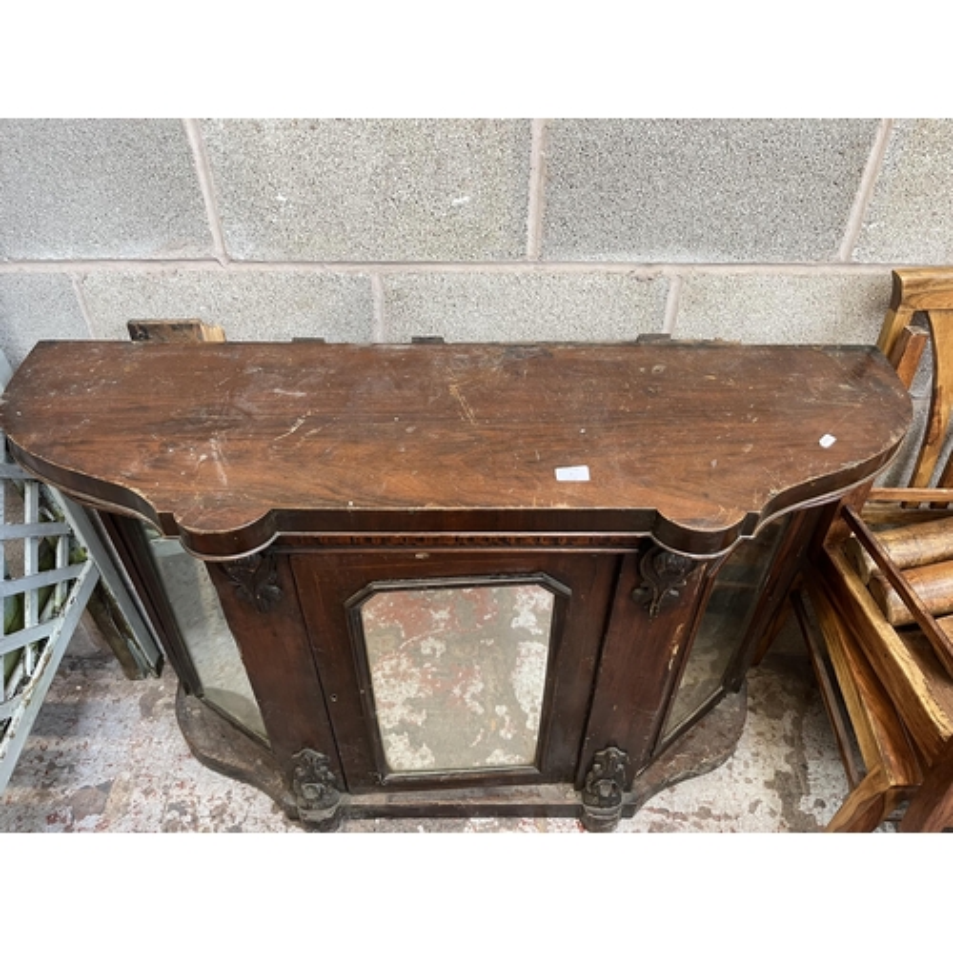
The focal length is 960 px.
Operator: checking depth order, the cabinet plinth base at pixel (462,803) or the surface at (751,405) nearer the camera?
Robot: The surface at (751,405) is the nearer one.
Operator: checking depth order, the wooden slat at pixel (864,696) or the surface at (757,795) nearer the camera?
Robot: The wooden slat at pixel (864,696) is the nearer one.
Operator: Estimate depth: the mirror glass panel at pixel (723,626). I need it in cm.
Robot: It's 194.4 centimeters away.
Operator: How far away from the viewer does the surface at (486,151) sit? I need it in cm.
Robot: That's 174.1 centimeters.
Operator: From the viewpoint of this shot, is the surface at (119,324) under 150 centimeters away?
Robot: no
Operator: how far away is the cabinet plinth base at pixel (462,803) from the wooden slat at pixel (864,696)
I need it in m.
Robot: Around 0.861 meters.
